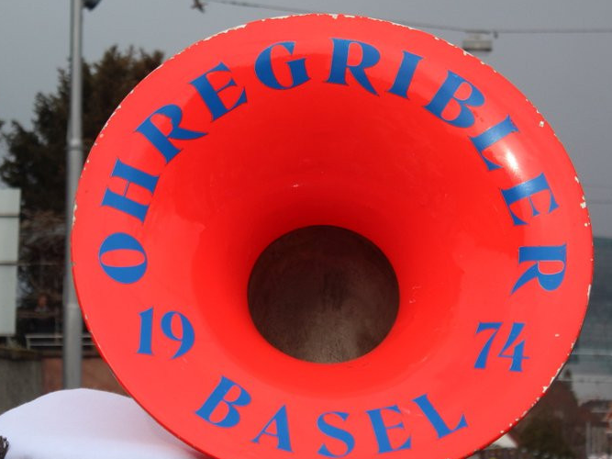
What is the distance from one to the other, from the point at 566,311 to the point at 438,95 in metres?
0.63

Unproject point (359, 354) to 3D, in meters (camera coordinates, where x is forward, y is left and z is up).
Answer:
(3.72, -0.14, -0.32)

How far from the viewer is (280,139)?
365 centimetres

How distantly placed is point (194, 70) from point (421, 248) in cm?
74

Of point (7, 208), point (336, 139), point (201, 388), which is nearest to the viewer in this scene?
point (201, 388)

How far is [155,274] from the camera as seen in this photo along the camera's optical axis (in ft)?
11.0

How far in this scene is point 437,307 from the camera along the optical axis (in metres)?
3.52

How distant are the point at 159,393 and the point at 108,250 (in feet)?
1.25

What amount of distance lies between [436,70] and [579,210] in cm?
49

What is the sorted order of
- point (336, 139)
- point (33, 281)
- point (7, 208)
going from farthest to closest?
point (33, 281)
point (7, 208)
point (336, 139)

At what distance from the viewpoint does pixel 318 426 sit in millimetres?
3134

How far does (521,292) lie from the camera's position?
3.36 meters

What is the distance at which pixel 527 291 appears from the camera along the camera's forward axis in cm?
335

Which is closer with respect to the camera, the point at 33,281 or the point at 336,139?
the point at 336,139

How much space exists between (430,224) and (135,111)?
31.5 inches

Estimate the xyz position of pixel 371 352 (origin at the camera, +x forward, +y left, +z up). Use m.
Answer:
(3.62, -0.16, -0.31)

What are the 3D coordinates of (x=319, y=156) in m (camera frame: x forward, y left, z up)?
(3.74, -0.04, 0.19)

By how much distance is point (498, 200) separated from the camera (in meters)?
3.49

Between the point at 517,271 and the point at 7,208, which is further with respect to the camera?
the point at 7,208

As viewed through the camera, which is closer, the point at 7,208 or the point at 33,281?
the point at 7,208

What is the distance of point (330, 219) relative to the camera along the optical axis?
12.8ft

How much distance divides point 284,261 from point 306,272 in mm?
76

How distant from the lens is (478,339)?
131 inches
